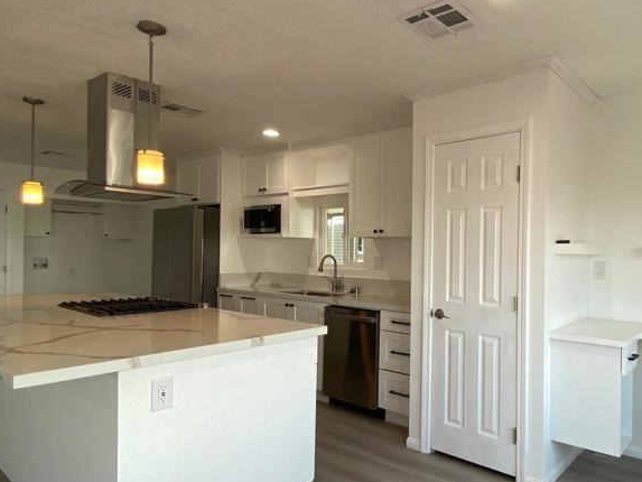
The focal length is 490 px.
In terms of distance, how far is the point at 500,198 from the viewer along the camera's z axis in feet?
8.99

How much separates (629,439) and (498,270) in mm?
1235

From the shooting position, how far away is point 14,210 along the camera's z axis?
22.8ft

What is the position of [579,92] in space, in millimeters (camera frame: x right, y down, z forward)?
(1668, -957, 2889)

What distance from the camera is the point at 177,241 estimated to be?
19.9 ft

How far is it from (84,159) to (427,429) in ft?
18.4

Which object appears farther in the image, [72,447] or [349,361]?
[349,361]

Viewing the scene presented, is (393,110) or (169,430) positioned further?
(393,110)

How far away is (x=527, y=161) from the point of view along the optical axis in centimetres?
260

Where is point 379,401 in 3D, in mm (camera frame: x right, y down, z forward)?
(498, 1300, 3871)

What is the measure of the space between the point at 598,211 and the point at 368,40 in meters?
1.90

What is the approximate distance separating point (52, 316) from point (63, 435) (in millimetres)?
841

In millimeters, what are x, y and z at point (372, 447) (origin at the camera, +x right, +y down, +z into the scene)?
(377, 1421, 3291)

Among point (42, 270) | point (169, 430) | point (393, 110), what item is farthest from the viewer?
point (42, 270)

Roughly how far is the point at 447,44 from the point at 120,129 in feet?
6.43

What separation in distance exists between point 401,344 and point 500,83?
6.71 feet

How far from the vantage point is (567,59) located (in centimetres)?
252

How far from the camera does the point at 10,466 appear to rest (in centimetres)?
302

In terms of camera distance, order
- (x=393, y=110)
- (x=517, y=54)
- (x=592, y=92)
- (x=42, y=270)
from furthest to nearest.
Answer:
(x=42, y=270)
(x=393, y=110)
(x=592, y=92)
(x=517, y=54)

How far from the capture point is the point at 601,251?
2826 millimetres

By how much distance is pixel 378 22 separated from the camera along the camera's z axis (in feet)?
7.65

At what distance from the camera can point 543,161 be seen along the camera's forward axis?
2568 mm
